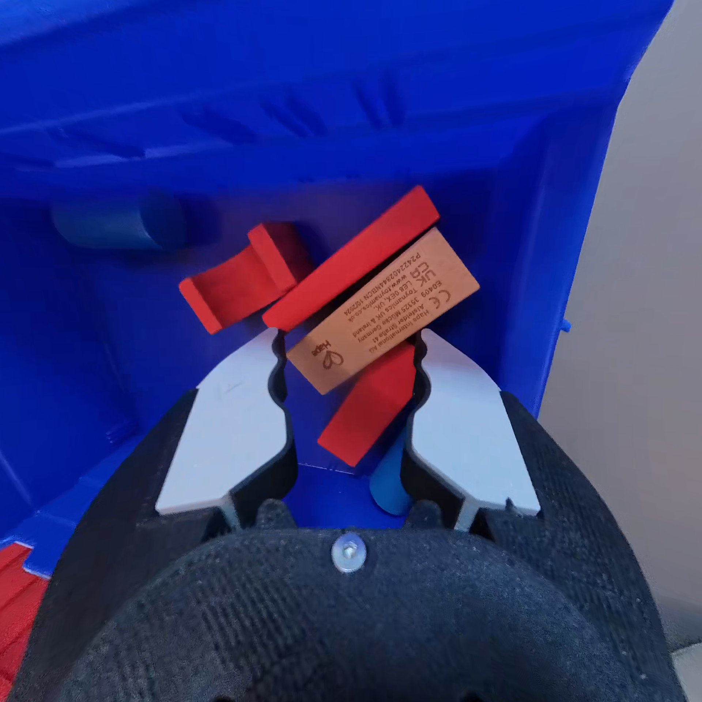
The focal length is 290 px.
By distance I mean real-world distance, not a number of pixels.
**Work out how far pixel x=190, y=403 is from pixel x=679, y=183. Tell me briefly.**
Going straight from pixel x=190, y=403 to pixel x=679, y=183 covers 19 centimeters.

**At what distance from the camera does pixel x=27, y=237 appear? Answer in a sentence.**
Relative to the camera, pixel x=27, y=237 sits at a depth of 18 centimeters.

**Pixel x=666, y=278 vs pixel x=148, y=605, which is nearer the lens? Answer in a sentence.**
Between pixel x=666, y=278 and pixel x=148, y=605, the lens is nearest to pixel x=148, y=605.

**What is the true 3D distance from pixel x=27, y=237 to pixel x=53, y=134? Tell me briefly.**
Pixel x=27, y=237 and pixel x=53, y=134 sit about 14 centimeters from each other.

**Distance, pixel x=666, y=278 to pixel x=148, y=605? Tell me briefly.**
From pixel x=666, y=278 to pixel x=148, y=605 it is 19 centimeters.

**Does pixel x=679, y=183 fall at a range of less than 6 centimeters from the camera?**
no

**Estimate depth: pixel x=53, y=134. Tell me briefly.**
In camera coordinates, pixel x=53, y=134 has a depth of 9 centimeters.

